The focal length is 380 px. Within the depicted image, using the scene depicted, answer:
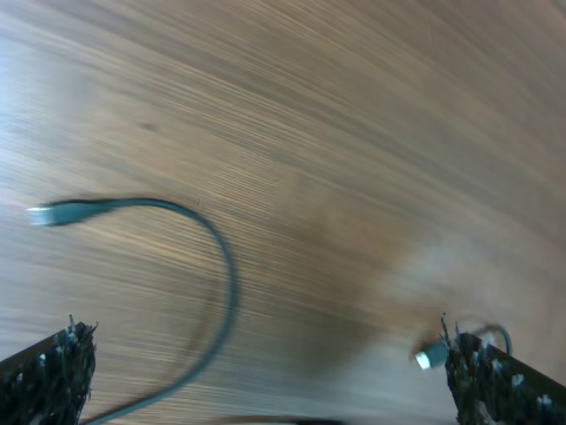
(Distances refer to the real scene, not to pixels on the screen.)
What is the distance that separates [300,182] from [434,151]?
0.145 meters

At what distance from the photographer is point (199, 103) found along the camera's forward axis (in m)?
0.276

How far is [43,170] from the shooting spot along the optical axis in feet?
0.790

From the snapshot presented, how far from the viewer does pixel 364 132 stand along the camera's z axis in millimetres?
333

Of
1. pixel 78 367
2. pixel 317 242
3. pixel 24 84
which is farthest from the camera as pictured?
pixel 317 242

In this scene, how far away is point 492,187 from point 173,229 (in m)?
0.325

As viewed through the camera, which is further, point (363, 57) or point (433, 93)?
point (433, 93)

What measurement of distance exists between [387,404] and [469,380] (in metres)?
0.327

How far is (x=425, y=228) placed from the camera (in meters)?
0.370

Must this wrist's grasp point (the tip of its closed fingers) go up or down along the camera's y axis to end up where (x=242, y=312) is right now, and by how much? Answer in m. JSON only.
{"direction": "down", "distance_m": 0.045}

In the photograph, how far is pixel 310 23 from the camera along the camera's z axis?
11.97 inches

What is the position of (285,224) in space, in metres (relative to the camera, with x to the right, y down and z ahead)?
(0.002, 0.010, 0.312)

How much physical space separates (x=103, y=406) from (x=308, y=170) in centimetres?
23.3

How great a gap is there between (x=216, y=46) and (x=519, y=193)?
0.352 metres

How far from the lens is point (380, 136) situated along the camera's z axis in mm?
340

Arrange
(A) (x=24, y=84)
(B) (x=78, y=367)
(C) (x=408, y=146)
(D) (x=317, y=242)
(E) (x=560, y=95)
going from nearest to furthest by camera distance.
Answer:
(B) (x=78, y=367) → (A) (x=24, y=84) → (D) (x=317, y=242) → (C) (x=408, y=146) → (E) (x=560, y=95)

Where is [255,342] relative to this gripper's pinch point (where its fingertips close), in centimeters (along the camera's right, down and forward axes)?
(-2.0, 7.2, 21.6)

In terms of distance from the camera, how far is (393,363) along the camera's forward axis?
1.214ft

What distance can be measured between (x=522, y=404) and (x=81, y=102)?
0.271 meters

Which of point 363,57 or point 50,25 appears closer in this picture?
point 50,25

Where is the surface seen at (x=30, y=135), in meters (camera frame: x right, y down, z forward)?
(-0.159, -0.049, 0.236)

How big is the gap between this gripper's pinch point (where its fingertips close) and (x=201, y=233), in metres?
0.199

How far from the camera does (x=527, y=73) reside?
40.6cm

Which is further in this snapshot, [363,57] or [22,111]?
[363,57]

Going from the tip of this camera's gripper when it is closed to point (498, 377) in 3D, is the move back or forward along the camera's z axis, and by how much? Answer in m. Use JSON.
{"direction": "back", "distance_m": 0.018}

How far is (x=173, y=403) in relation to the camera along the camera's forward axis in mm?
289

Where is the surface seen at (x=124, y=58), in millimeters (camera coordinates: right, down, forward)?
(-106, -103, 254)
